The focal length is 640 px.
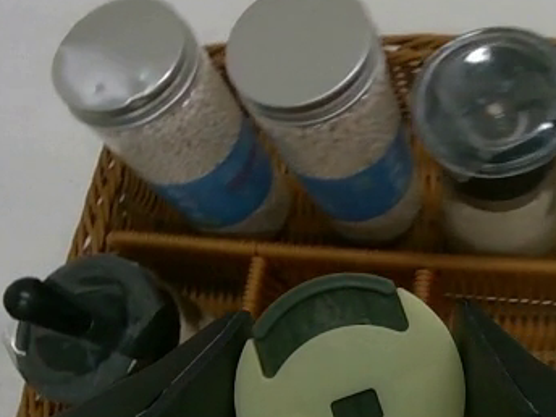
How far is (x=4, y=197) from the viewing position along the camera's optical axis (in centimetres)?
47.2

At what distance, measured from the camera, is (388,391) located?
11.9 cm

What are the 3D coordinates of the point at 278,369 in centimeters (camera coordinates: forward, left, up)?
(12.4, 0.0, -3.1)

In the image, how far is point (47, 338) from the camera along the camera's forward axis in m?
0.268

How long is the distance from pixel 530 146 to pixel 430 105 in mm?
40

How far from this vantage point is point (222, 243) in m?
0.329

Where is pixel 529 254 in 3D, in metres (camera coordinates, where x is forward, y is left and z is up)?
(0.298, -0.123, -0.022)

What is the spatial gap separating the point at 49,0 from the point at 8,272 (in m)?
0.234

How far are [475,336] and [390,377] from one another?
1.9 centimetres

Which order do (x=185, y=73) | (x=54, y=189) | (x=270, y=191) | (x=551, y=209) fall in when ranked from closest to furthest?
(x=185, y=73) → (x=551, y=209) → (x=270, y=191) → (x=54, y=189)

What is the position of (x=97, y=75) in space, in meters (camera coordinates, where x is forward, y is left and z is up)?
(0.267, 0.070, 0.052)

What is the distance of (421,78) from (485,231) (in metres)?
0.084

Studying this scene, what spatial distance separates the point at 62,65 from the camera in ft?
0.903

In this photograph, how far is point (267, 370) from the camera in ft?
0.409

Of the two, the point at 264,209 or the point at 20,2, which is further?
the point at 20,2

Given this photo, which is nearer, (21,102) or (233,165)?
(233,165)

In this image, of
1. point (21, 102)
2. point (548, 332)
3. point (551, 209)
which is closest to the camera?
point (551, 209)

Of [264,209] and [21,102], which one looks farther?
[21,102]

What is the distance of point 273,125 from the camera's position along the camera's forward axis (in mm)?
252

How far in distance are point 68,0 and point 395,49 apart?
0.308 meters

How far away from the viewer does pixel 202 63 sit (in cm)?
27.9

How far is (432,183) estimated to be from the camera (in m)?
0.362

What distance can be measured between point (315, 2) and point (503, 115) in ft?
0.276
